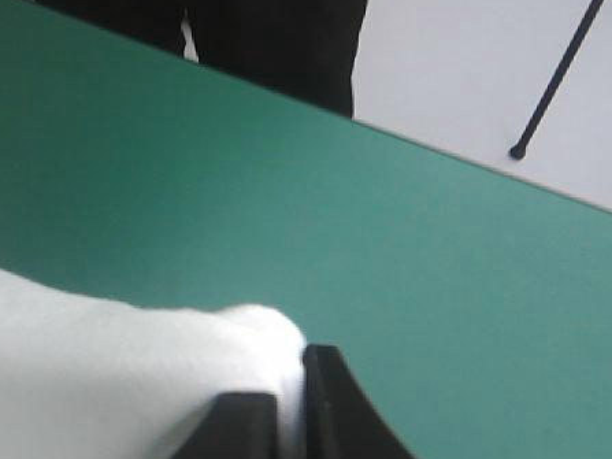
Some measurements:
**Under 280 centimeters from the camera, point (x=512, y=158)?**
yes

